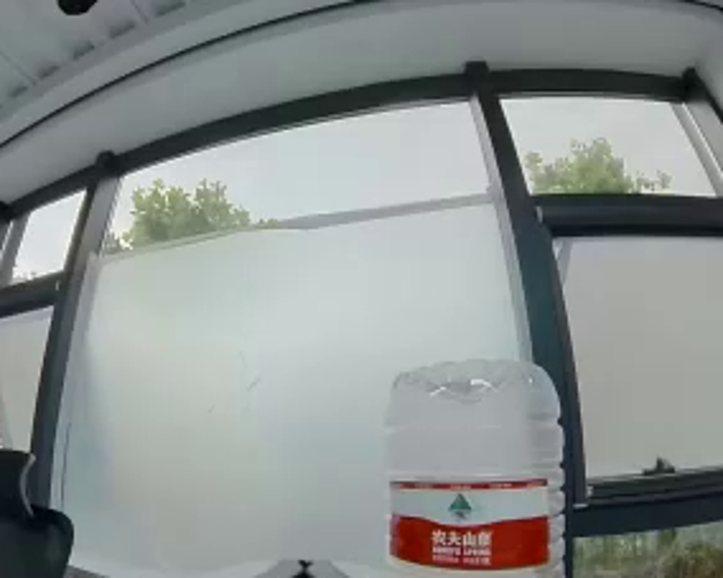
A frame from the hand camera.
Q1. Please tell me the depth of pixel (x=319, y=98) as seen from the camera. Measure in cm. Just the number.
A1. 151.9

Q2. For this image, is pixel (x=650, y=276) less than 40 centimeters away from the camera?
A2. no

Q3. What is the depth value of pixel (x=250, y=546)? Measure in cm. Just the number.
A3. 89.9

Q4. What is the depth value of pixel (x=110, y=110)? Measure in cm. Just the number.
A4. 141.9

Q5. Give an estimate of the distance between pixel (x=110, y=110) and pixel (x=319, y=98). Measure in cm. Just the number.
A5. 88.1

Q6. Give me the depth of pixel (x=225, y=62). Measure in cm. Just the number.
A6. 133.5

